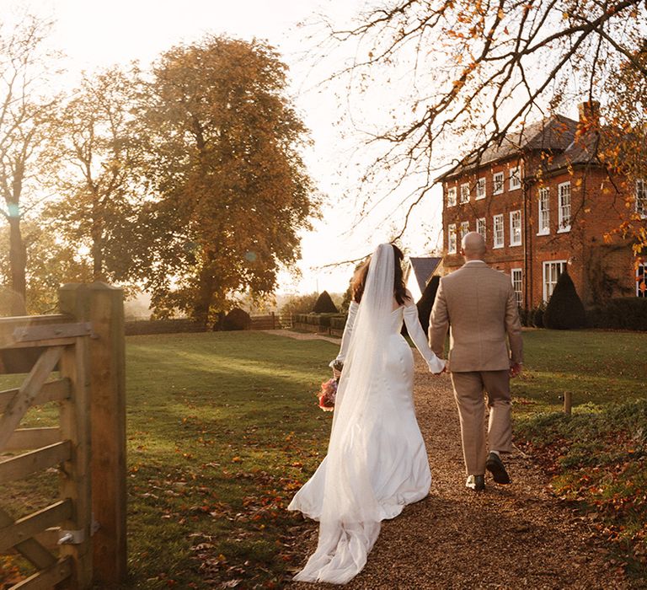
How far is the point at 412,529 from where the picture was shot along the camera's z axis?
4918mm

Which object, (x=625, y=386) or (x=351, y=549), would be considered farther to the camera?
(x=625, y=386)

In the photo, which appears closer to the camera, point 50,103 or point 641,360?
point 641,360

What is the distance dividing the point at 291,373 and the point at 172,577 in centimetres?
1246

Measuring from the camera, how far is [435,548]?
454 cm

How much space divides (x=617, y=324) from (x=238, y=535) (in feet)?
88.4

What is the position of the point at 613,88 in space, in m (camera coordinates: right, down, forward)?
(4.13, -2.93, 9.73)

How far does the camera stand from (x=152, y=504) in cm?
560

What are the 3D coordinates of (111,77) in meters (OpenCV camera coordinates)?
(-10.30, -10.54, 33.22)

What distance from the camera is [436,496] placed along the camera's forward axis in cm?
574

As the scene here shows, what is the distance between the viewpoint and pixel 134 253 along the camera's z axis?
108 ft

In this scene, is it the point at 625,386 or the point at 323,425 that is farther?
the point at 625,386

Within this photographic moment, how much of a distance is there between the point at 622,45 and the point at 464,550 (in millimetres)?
7576

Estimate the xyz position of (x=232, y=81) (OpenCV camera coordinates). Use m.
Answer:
(-4.18, -9.86, 31.58)

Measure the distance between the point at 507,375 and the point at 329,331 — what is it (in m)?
25.6

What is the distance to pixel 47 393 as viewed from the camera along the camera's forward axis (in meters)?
3.36

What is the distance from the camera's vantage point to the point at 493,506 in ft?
17.8

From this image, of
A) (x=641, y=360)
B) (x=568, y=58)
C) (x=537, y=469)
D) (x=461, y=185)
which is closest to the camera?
(x=537, y=469)

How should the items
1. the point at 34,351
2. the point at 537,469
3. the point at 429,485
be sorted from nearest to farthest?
1. the point at 34,351
2. the point at 429,485
3. the point at 537,469

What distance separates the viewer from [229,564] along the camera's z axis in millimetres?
4504

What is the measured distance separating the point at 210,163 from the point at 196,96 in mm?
3223

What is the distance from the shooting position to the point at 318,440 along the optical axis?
8.99 m

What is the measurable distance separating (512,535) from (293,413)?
6.61 meters
